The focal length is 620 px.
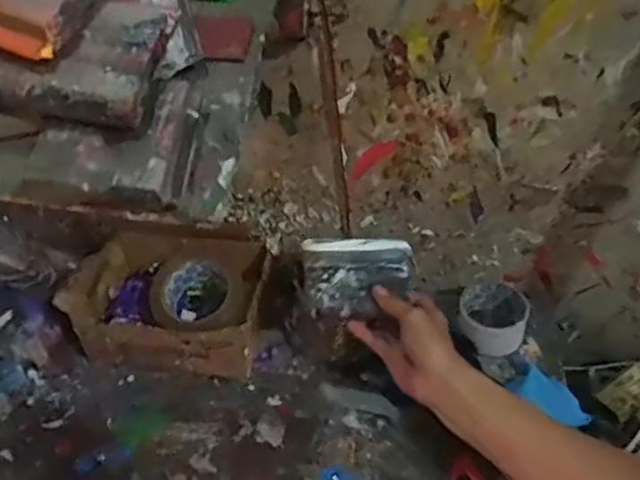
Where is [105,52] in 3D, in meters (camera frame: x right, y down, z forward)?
(-0.135, -0.118, 0.387)

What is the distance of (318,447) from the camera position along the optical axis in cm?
67.9

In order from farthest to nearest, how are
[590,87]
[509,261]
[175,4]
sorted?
[509,261] → [590,87] → [175,4]

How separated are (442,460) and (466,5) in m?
0.46

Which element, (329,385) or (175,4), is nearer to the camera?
(175,4)

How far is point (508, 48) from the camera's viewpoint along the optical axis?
0.60 m

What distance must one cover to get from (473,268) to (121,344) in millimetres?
446

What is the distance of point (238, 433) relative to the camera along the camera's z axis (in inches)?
27.14

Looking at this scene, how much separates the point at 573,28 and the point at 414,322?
1.037ft

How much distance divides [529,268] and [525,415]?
0.31 meters

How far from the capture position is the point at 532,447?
0.51 m

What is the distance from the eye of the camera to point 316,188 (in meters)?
0.74

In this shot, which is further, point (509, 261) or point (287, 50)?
point (509, 261)

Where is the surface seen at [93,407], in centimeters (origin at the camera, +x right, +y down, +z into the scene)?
(-26.4, 19.5, 72.0)

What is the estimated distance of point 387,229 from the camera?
30.12 inches

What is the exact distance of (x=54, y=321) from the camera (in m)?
0.76

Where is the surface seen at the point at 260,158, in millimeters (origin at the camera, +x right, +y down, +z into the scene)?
(-70, -95, 718)

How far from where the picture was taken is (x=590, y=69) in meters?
0.61

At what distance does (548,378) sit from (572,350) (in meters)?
0.20

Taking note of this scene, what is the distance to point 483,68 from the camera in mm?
618

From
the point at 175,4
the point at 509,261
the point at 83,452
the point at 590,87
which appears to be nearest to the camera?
the point at 175,4

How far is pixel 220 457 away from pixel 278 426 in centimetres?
7.0

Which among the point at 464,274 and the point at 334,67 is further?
the point at 464,274
